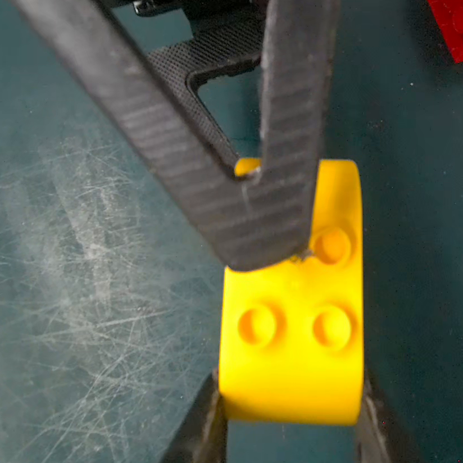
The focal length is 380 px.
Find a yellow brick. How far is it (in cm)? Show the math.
Location: (292, 307)
Endpoints: (224, 288), (362, 293)
Span in pixels = sqrt((362 - 224)^2 + (293 - 288)^2) = 138 px
Actual span ≈ 3.3 cm
Distance from the camera = focal length * actual span / span in pixels = 380 * 3.3 / 138 = 9.1 cm
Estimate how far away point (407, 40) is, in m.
0.230
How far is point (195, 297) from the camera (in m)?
0.185
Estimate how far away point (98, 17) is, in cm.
6.1
